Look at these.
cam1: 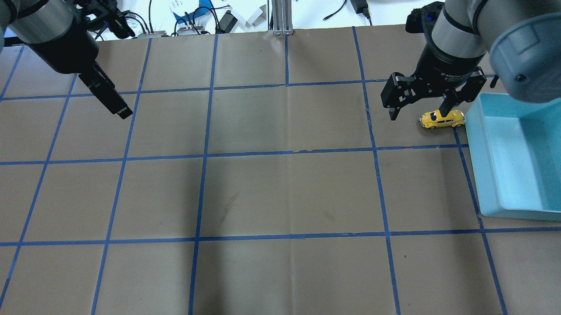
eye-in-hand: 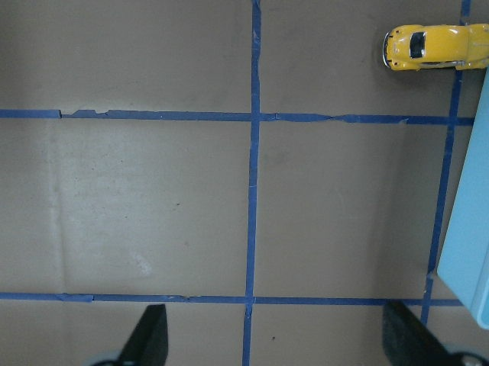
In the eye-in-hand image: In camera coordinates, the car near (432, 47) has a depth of 15 inches.
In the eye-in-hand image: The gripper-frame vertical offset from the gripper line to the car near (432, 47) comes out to 7 inches up.
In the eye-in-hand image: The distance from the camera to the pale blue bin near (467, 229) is 16 inches.
